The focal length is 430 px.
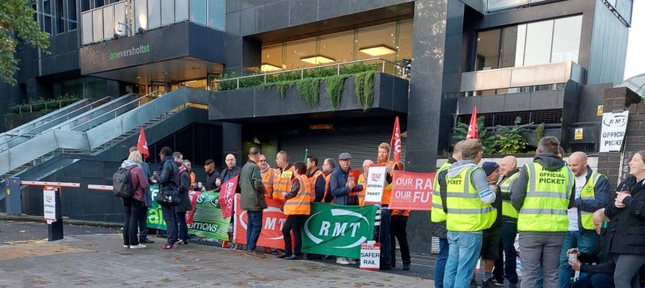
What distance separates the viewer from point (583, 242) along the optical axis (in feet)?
17.7

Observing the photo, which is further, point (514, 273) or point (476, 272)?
point (476, 272)

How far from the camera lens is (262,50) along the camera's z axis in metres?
20.4

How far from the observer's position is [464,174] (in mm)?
4669

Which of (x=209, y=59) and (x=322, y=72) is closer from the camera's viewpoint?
(x=322, y=72)

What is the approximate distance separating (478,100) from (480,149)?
33.7 feet

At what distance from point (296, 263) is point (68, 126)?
14725 millimetres

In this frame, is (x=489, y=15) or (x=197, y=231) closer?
(x=197, y=231)

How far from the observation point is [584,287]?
5168 millimetres

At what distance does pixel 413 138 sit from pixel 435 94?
1.57 metres

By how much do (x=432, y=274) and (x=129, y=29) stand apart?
62.9ft

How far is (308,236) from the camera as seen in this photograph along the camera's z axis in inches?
309

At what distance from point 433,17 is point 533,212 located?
11.0 m

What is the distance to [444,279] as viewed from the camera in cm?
491

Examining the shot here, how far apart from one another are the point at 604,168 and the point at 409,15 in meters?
11.2

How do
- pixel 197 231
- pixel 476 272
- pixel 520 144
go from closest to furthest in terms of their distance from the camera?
pixel 476 272 < pixel 197 231 < pixel 520 144

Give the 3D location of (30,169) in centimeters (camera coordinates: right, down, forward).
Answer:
(-962, 83, 1399)

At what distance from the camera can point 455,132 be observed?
14170 millimetres

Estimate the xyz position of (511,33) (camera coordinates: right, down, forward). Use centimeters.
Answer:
(641, -376, 1506)

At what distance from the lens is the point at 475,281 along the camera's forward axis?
6.27 metres

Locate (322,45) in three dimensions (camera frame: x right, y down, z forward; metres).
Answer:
(-0.03, -4.20, 18.62)

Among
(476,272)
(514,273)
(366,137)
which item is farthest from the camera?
(366,137)

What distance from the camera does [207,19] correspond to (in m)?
19.1
